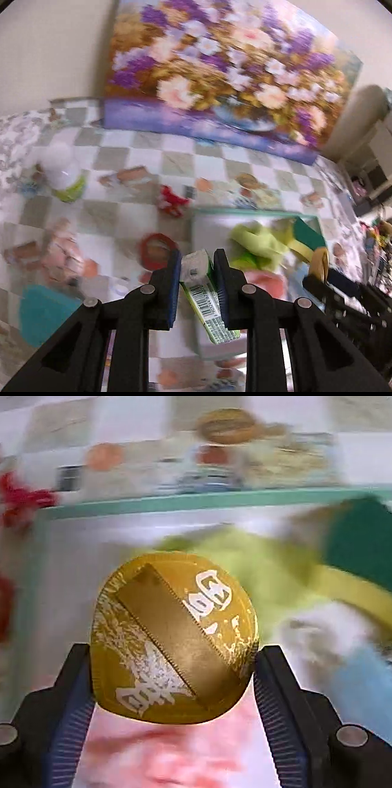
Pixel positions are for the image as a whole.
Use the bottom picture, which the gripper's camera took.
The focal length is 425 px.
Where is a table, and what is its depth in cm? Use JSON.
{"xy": [356, 401], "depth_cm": 32.3}
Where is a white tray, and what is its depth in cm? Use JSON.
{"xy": [53, 553], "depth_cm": 29.5}
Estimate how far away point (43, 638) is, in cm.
27.0
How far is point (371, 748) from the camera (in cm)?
7.0
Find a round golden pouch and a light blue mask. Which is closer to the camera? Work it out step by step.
Round golden pouch: at (174, 650), depth ~ 11.1 cm
Light blue mask: at (384, 698), depth ~ 17.9 cm
Comparison: 11.1 < 17.9
Closer: round golden pouch
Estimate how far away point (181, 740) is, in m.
0.184
